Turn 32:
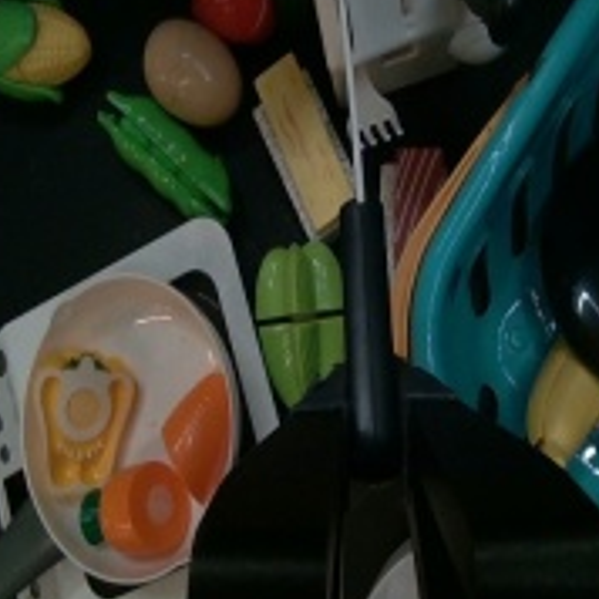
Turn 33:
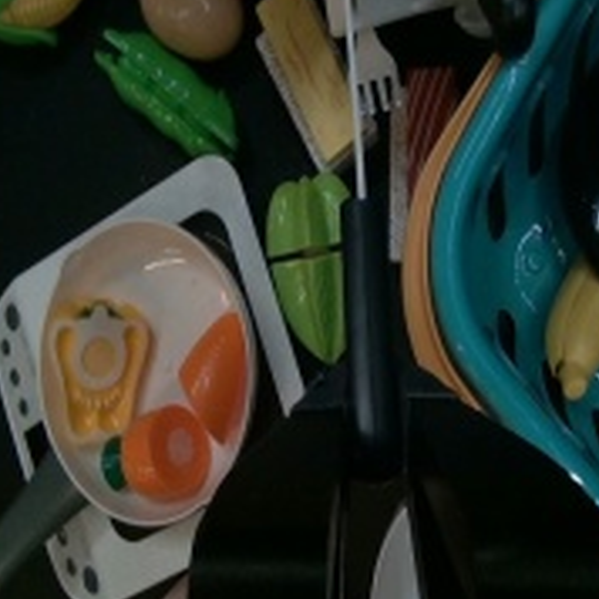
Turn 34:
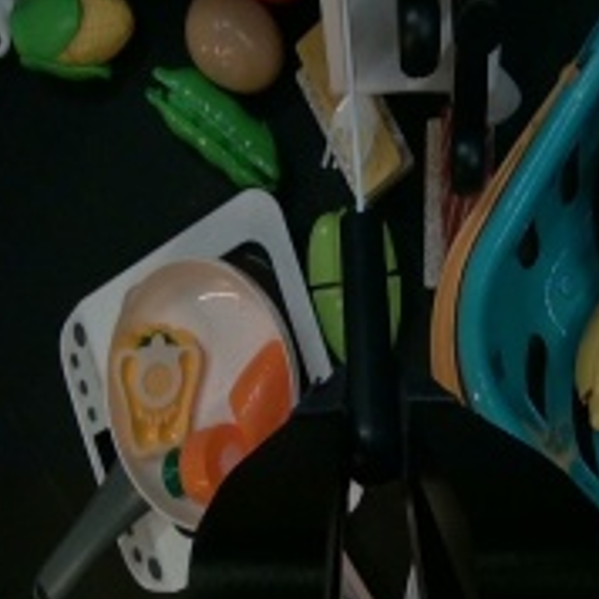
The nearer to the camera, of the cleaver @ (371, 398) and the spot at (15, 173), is the cleaver @ (371, 398).
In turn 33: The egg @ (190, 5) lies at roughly 0.280 m from the camera.
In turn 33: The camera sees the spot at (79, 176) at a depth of 0.325 m.
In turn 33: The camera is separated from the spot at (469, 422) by 0.101 m.
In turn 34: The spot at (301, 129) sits 0.313 m from the camera.
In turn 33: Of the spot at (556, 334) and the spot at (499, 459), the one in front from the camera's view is the spot at (499, 459).
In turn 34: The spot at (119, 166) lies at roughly 0.350 m from the camera.
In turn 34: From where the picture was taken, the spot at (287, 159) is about 0.316 m away.
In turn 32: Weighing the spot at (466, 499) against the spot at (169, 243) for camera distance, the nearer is the spot at (466, 499).
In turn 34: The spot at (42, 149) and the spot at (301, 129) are 0.185 m apart.
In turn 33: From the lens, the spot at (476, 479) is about 0.084 m away.
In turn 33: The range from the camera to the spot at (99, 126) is 0.323 m.
